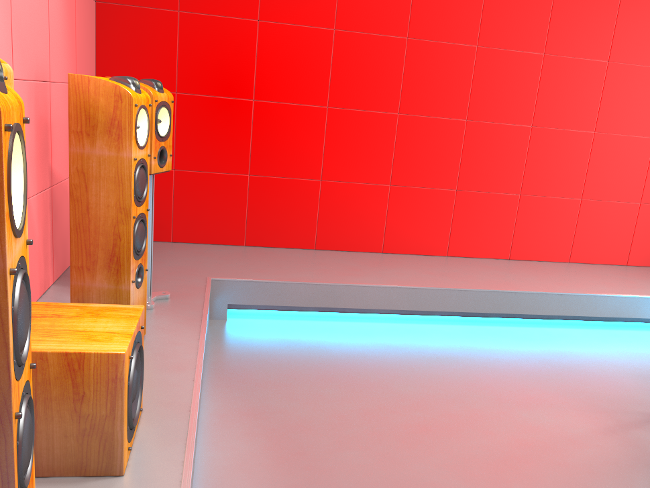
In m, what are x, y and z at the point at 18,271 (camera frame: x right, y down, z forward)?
(-0.45, 0.04, 0.87)

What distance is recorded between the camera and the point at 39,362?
1490mm

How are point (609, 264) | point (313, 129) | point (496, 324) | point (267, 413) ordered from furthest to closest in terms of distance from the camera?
point (609, 264) > point (313, 129) > point (496, 324) > point (267, 413)

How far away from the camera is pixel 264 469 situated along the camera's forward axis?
6.88 ft

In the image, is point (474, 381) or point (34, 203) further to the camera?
point (474, 381)

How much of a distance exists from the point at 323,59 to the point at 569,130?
1882 millimetres

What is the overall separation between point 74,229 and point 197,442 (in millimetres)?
915

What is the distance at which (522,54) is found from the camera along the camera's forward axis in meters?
4.16

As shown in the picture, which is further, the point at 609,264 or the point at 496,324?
the point at 609,264

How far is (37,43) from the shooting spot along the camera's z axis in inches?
103

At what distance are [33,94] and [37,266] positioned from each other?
78 cm

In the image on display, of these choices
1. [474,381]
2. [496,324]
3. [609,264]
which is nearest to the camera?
[474,381]

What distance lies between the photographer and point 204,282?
10.9 ft

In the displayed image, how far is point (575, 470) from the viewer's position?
89.4 inches

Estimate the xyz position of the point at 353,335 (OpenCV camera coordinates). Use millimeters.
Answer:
(162, 524, 3411)

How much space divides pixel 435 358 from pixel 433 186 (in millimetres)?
1526

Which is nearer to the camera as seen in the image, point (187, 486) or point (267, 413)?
point (187, 486)

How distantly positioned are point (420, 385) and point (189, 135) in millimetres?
2239

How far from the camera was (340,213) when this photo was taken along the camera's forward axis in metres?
4.24

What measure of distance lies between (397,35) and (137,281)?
2.56 metres

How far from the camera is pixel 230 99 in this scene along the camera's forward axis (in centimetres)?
394

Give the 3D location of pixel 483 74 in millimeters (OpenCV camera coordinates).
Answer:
(1109, -1179, 4157)

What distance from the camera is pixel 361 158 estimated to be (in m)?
4.16
